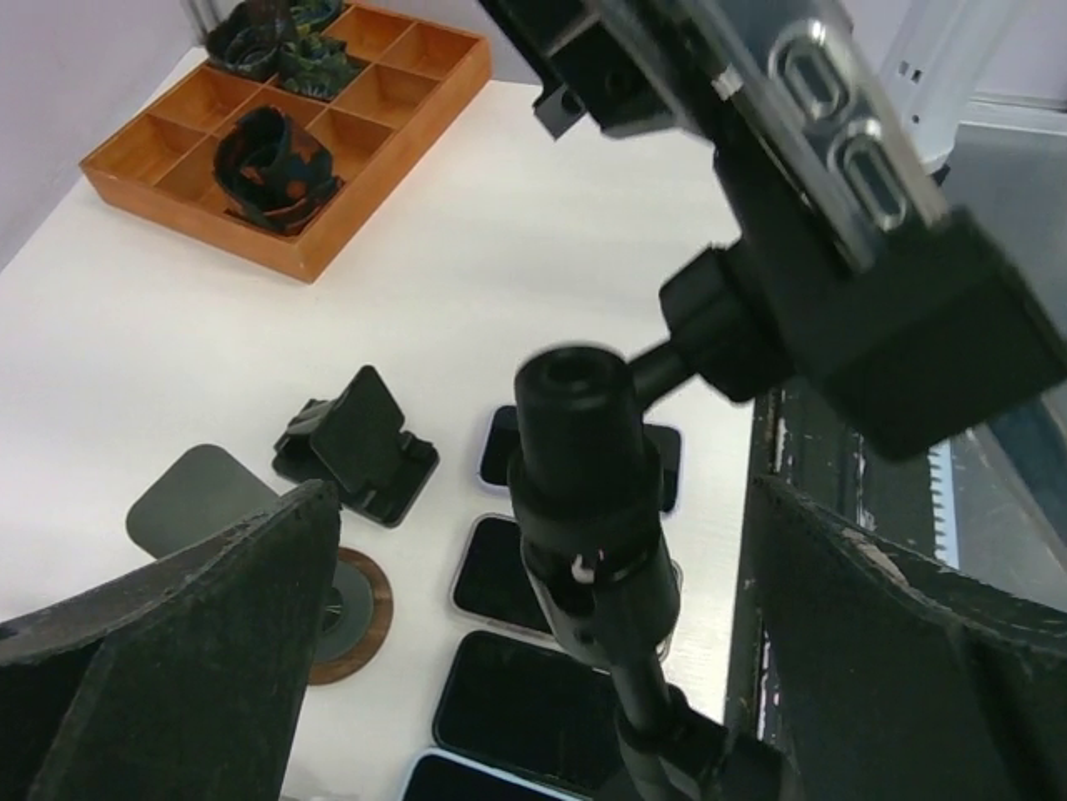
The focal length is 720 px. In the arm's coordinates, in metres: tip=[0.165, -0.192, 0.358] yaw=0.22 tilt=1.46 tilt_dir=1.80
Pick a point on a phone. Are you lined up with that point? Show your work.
Phone: at (525, 713)
Spot straight below the gripper: (540, 493)
Gap right in the picture ≈ -0.033 m
Gap up in the picture ≈ 0.017 m (as if seen from straight overhead; perspective puts the point's pixel below the landing spot)
Picture right, in the arm's axes = (cos(yaw), sin(yaw)) = (cos(0.22), sin(0.22)) = (0.976, 0.218)
Picture up, in the arm's axes = (-sin(yaw), cos(yaw)) = (-0.218, 0.976)
Move = gap right × picture right + gap up × picture up = -0.033 × (0.976, 0.218) + 0.017 × (-0.218, 0.976) = (-0.036, 0.009) m
New position = tip + move = (0.165, -0.192) + (-0.036, 0.009) = (0.129, -0.183) m
Distance to move = √((-0.036)² + 0.009²) = 0.037 m
Lined up (within 0.02 m)? 0.037 ≥ 0.02, so no
